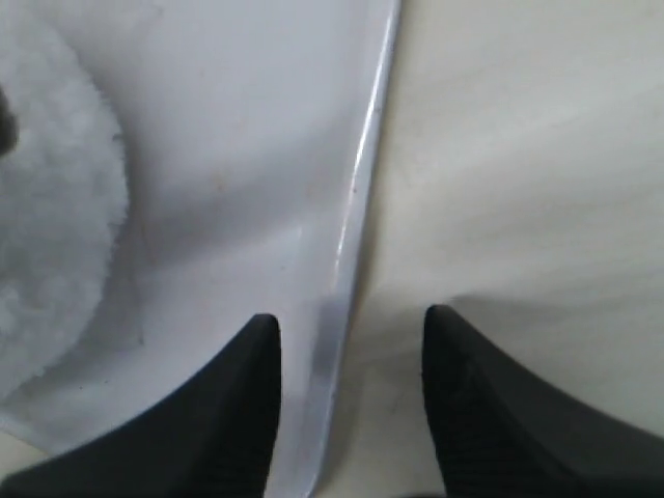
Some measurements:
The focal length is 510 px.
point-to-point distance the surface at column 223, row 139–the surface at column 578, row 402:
4.5 in
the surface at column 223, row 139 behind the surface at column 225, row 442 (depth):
3.2 in
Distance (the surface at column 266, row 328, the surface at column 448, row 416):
1.6 in
